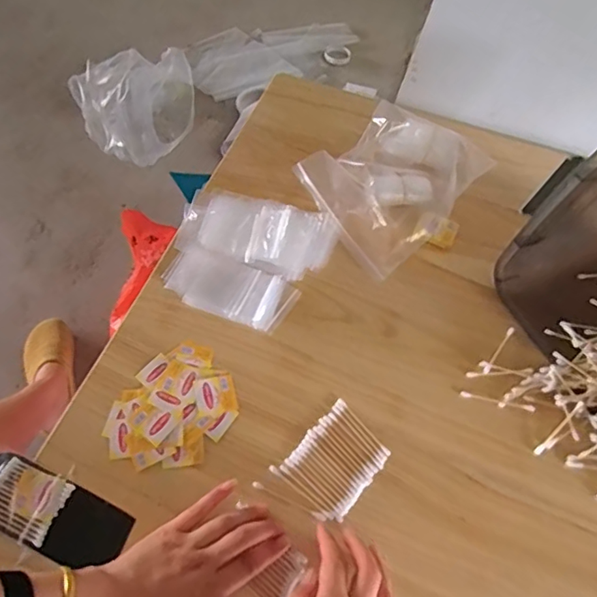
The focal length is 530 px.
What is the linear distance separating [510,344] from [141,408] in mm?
417

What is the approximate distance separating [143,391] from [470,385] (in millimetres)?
357

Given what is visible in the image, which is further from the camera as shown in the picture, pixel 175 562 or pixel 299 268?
pixel 299 268

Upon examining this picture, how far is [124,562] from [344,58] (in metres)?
1.56

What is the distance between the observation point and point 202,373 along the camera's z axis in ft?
1.90

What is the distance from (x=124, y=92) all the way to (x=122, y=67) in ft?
0.25

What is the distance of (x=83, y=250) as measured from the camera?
1.21m

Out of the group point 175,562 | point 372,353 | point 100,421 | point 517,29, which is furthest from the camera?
point 517,29

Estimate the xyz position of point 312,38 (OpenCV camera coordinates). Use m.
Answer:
(0.045, -0.850, 1.670)

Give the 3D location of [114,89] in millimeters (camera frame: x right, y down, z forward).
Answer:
(-453, -514, 1210)

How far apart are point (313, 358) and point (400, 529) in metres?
0.18

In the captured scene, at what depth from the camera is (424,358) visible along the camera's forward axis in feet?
2.06

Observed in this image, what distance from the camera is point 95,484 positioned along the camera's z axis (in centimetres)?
51.2

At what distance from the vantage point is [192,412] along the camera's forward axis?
0.56 meters

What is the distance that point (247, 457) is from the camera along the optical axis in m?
0.55

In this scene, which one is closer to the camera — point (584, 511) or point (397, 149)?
point (584, 511)

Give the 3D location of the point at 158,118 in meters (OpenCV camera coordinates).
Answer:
(-0.391, -0.504, 1.396)

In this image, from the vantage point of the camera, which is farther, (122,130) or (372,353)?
(122,130)

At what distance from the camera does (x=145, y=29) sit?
5.417 ft

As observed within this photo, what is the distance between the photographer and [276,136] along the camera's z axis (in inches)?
29.77

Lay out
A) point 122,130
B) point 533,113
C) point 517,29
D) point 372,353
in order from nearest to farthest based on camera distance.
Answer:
1. point 372,353
2. point 517,29
3. point 533,113
4. point 122,130

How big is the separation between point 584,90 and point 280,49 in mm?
1122

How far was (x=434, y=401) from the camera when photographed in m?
0.60
